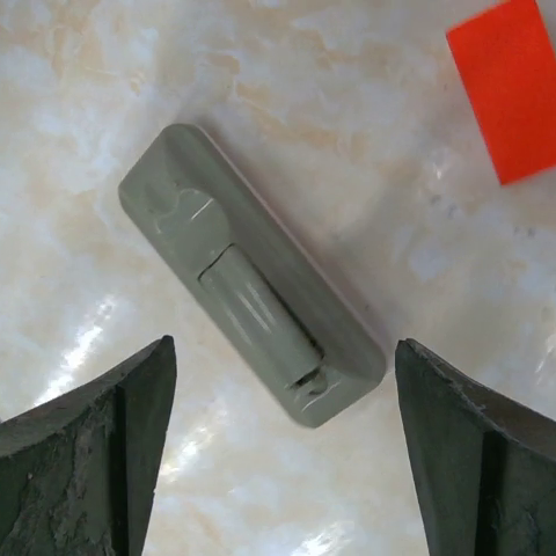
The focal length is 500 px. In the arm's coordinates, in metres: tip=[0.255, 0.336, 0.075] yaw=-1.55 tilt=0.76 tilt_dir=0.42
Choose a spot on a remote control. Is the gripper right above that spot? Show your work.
Remote control: pixel (253, 304)
Spot straight below the gripper: (324, 317)
Offset right in the image ≈ -0.028 m
Offset up in the image ≈ 0.004 m
Image right, in the arm's axes = (cos(yaw), sin(yaw)) = (cos(-1.55), sin(-1.55)) = (0.021, -1.000)
Image up, in the arm's axes = (-sin(yaw), cos(yaw)) = (1.000, 0.021)
Move = offset right · image right + offset up · image up = -0.028 · (0.021, -1.000) + 0.004 · (1.000, 0.021) = (0.003, 0.028) m
Target = tip + move = (0.255, 0.336) + (0.003, 0.028) = (0.258, 0.364) m
Distance to move = √(0.003² + 0.028²) = 0.028 m
Lined up (within 0.02 m)? 0.028 ≥ 0.02, so no
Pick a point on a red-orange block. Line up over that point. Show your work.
Red-orange block: pixel (516, 87)
Spot straight below the gripper: (324, 317)
Offset right in the image ≈ 0.060 m
Offset up in the image ≈ 0.077 m
Image right, in the arm's axes = (cos(yaw), sin(yaw)) = (cos(-1.55), sin(-1.55)) = (0.021, -1.000)
Image up, in the arm's axes = (-sin(yaw), cos(yaw)) = (1.000, 0.021)
Move = offset right · image right + offset up · image up = 0.060 · (0.021, -1.000) + 0.077 · (1.000, 0.021) = (0.078, -0.058) m
Target = tip + move = (0.255, 0.336) + (0.078, -0.058) = (0.333, 0.278) m
Distance to move = √(0.078² + (-0.058)²) = 0.097 m
Lined up to begin with (within 0.02 m)? 0.097 ≥ 0.02, so no
